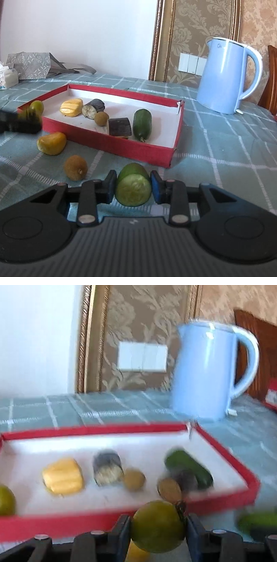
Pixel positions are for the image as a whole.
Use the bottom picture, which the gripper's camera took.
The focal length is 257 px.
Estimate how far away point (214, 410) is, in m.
0.60
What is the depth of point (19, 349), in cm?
64.3
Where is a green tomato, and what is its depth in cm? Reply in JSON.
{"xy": [158, 525], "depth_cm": 13.5}
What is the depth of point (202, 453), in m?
0.41
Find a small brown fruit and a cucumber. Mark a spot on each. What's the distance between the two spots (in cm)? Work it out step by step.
Small brown fruit: pixel (135, 479), depth ≈ 29.7 cm
Cucumber: pixel (188, 467), depth ≈ 31.7 cm
Gap in the image plane ≈ 6.7 cm
Depth gap = 31.7 − 29.7 = 2.0 cm
Straight-line distance = √(gap in the image plane² + depth gap²) = √(6.7² + 2.0²) = 7.0 cm
